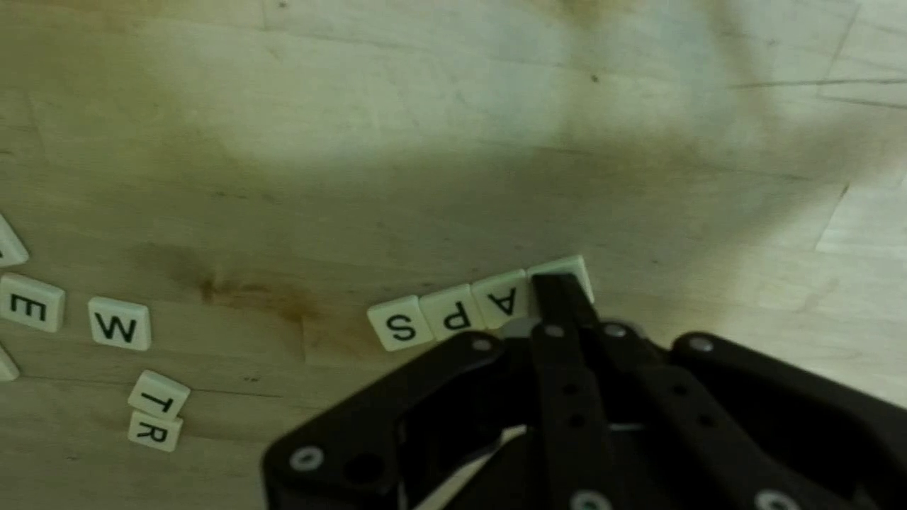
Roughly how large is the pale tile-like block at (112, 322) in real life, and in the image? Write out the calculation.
Actual size ≈ 2.1 cm
Opposite edges: (89, 318), (150, 329)
Apparent size = √((150 − 89)² + (329 − 318)²) = 62 px
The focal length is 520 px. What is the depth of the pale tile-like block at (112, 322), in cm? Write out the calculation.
Depth = focal length × actual size / apparent size = 520 × 2.1 / 62 = 17.6 cm
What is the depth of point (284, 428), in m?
0.21
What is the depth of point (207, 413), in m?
0.21
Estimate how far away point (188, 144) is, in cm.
15.3
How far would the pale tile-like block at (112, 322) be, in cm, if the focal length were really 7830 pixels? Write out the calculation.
Depth = focal length × actual size / apparent size = 7830 × 2.1 / 62 = 265.2 cm
